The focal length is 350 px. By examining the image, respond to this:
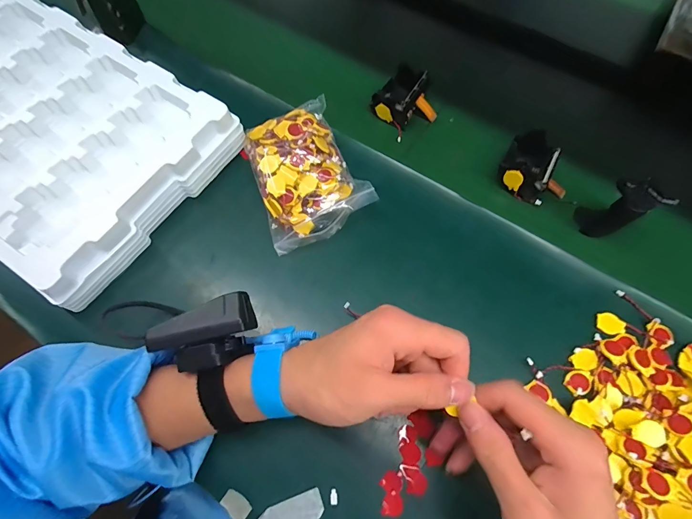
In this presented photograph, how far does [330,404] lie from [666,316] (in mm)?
329

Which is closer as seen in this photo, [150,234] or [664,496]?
[664,496]

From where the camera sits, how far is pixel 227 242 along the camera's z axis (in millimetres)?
359

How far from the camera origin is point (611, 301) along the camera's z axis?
1.099ft

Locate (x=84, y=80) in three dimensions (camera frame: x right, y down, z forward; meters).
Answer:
(-0.281, -0.192, 0.377)

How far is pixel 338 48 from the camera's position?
1.61 metres

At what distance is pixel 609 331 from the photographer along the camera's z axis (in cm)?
32.6

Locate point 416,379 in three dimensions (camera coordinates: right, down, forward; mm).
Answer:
(42, 71, 208)

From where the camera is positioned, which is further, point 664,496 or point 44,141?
point 44,141

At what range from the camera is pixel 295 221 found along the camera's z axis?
0.35 m

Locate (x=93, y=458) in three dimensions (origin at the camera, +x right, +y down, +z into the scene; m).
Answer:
(-0.159, 0.125, 0.221)

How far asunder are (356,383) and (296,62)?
1.84 meters

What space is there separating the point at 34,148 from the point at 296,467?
1.324 ft

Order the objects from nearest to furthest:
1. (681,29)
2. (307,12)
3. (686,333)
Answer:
(686,333) < (681,29) < (307,12)

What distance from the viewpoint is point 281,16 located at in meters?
1.40

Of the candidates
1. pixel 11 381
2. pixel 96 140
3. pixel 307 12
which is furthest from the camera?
pixel 307 12

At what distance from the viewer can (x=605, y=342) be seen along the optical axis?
31.7 centimetres

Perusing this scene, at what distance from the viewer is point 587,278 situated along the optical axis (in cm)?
33.9

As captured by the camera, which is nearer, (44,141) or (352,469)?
(352,469)

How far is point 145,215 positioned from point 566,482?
0.39 meters

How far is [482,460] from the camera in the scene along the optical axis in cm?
20.5

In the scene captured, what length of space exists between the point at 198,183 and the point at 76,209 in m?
0.13

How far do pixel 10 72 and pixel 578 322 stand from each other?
63.7 cm
